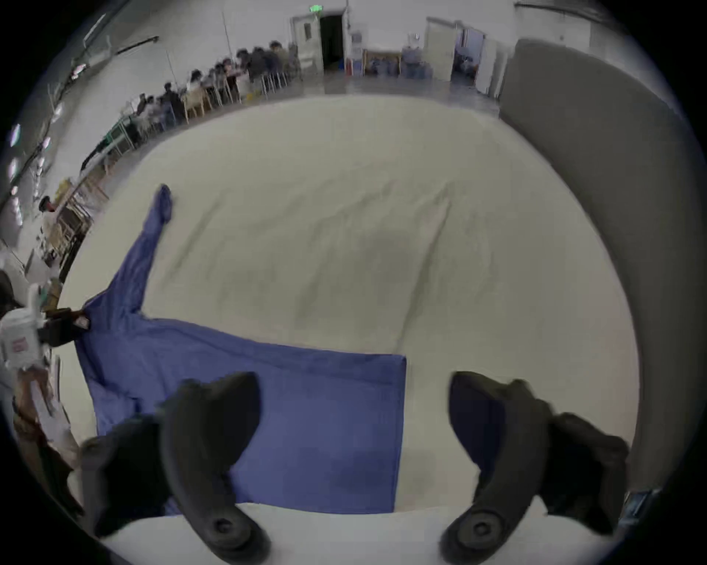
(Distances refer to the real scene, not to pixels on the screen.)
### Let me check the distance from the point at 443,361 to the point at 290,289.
Approximately 18.1 centimetres.

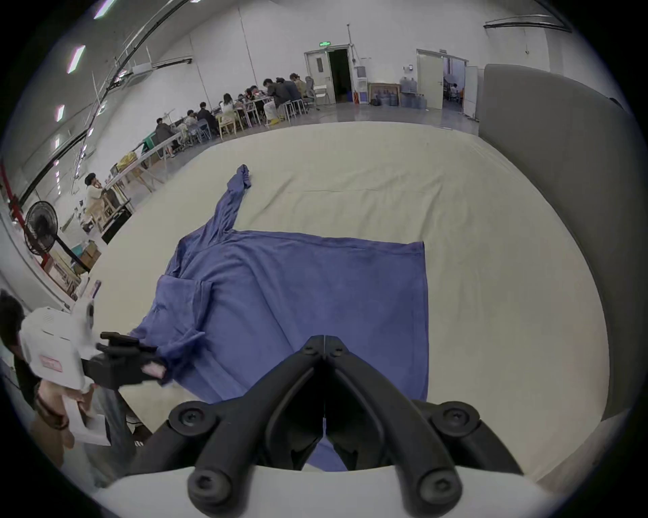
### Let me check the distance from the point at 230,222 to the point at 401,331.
Approximately 42.8 centimetres.

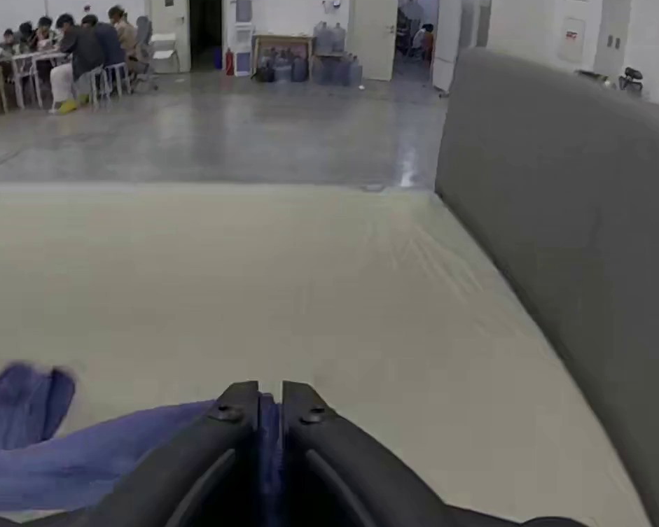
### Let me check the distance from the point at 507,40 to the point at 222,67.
Approximately 559.4 centimetres.

